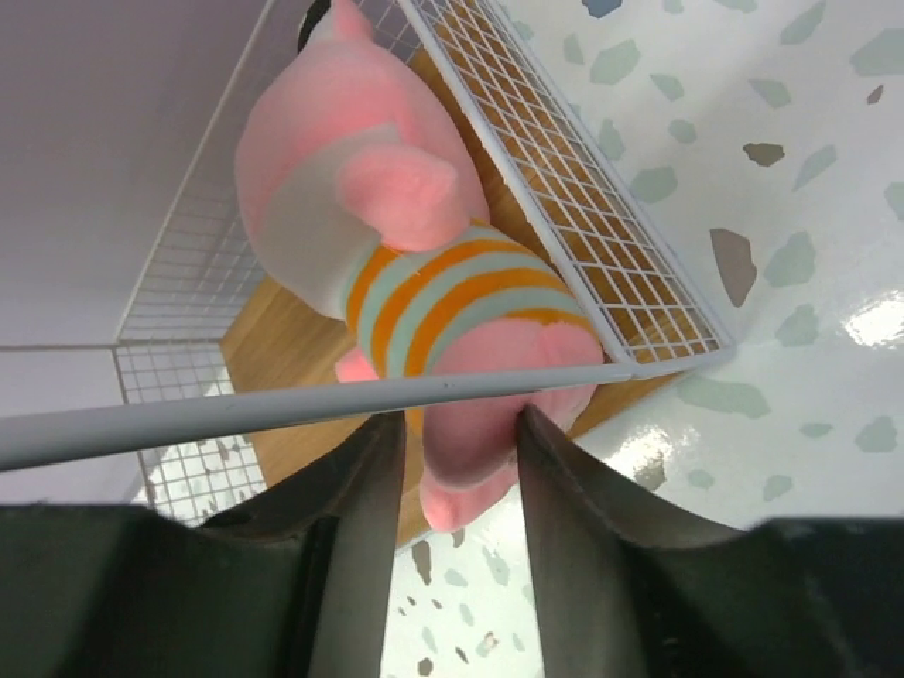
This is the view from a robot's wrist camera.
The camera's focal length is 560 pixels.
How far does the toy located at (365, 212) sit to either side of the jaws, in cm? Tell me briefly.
I'd say 2.8 cm to the left.

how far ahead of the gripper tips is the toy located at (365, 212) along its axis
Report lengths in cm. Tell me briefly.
5.5 cm in the pointing direction.

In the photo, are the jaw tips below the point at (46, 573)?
No.

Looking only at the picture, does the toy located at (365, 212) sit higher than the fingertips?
Yes.

